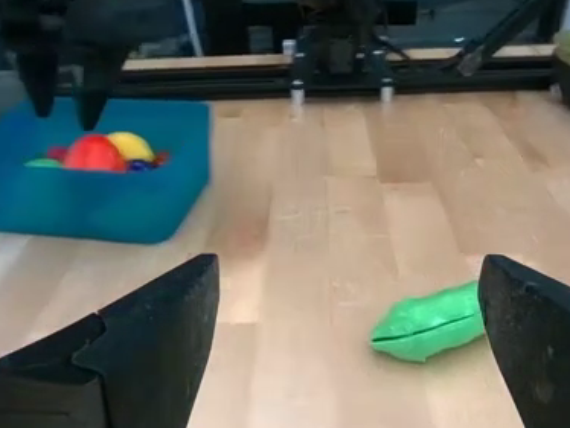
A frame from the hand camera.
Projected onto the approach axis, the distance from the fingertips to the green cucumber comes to 5.1 in.
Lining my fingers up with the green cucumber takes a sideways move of 2.1 in to the right.
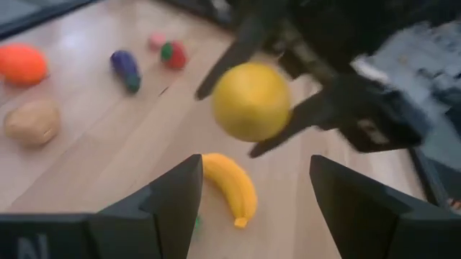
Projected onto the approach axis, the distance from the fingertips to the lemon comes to 0.6 in.
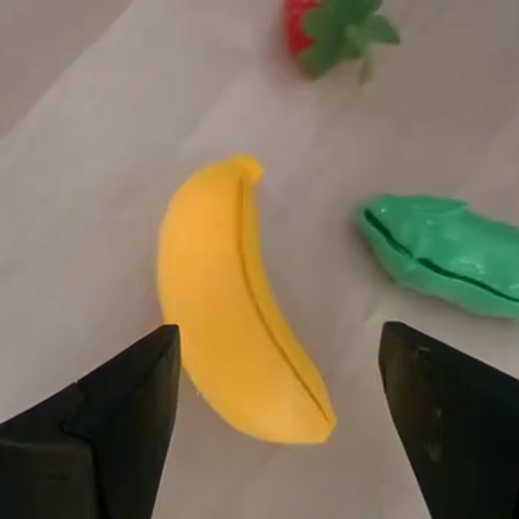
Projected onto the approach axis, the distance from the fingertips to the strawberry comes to 2.9 in.
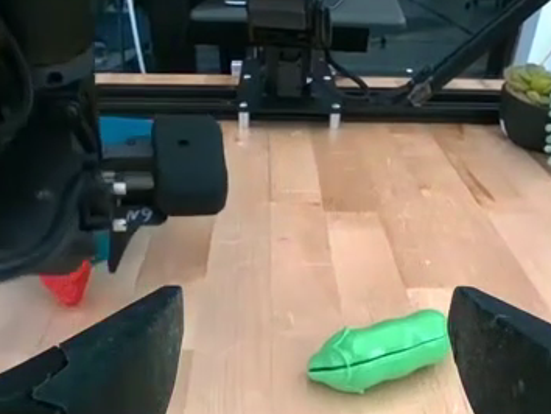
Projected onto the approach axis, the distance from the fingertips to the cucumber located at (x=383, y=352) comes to 5.2 in.
